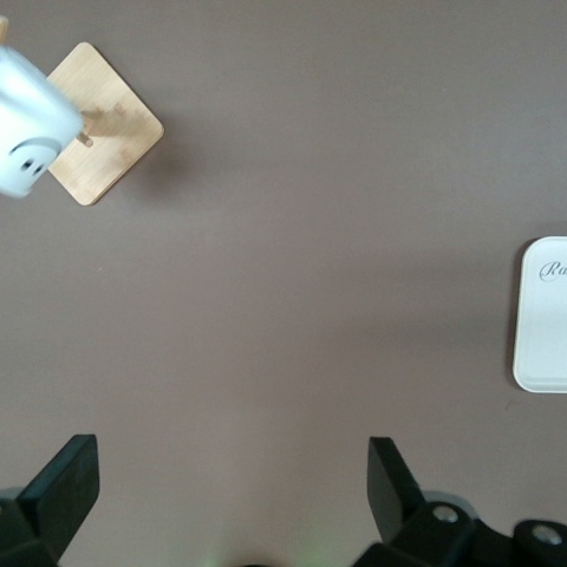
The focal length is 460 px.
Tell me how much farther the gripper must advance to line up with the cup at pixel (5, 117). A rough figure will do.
approximately 8 in
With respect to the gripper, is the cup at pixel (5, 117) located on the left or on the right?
left
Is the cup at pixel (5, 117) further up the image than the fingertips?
yes
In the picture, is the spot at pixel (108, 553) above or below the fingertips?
below
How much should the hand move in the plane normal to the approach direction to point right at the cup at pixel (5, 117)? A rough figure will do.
left by 7 in, up by 7 in
